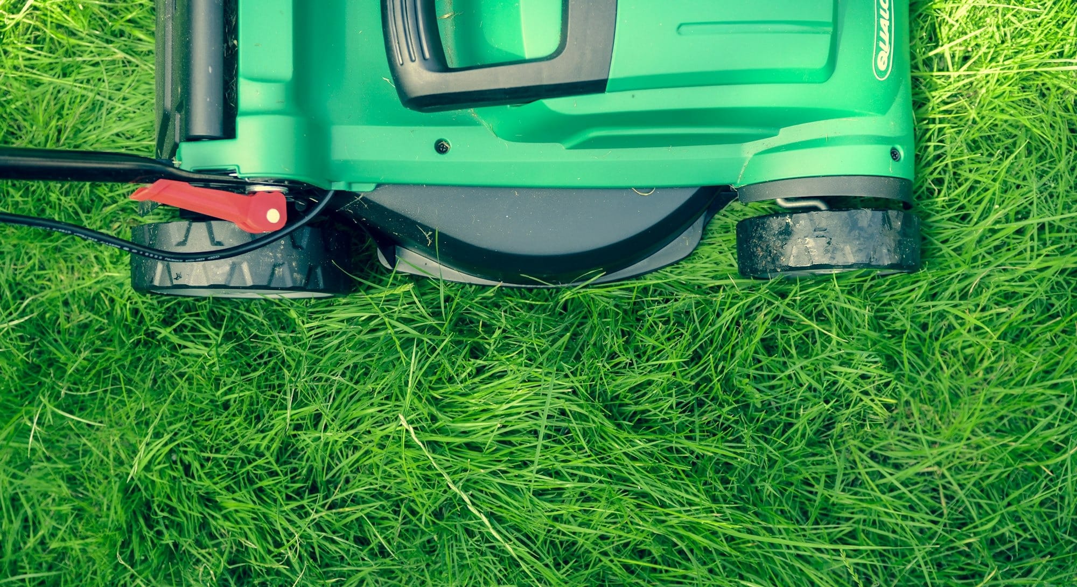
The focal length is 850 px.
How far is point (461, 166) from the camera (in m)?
0.623
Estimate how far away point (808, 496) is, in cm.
70.2
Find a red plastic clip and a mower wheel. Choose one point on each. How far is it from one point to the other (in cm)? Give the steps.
Red plastic clip: at (221, 204), depth ≈ 57.7 cm
Mower wheel: at (247, 270), depth ≈ 62.8 cm
Offset across the image ≈ 4.3 cm
Depth offset = 62.8 - 57.7 = 5.1 cm
Distance = sqrt(offset across the image^2 + depth offset^2) = sqrt(4.3^2 + 5.1^2) = 6.7 cm
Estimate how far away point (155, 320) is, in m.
0.738
